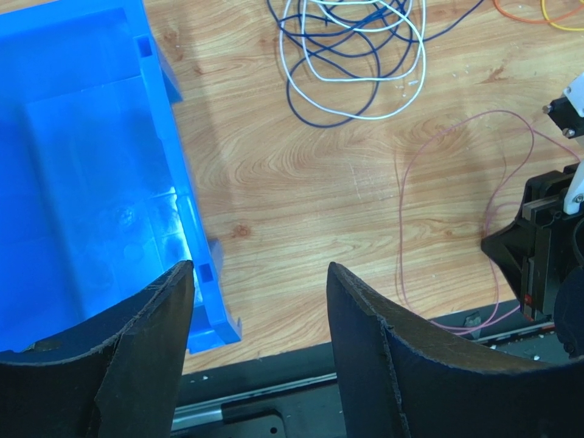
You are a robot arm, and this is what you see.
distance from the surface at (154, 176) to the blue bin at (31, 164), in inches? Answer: About 4 inches, straight-line.
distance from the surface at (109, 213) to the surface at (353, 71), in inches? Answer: About 10 inches, straight-line.
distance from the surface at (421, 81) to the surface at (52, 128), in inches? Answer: About 13 inches, straight-line.
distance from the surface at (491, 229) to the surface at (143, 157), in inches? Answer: About 12 inches, straight-line.
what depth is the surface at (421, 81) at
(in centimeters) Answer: 35 centimeters.
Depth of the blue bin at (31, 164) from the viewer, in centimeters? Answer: That's 31 centimeters.
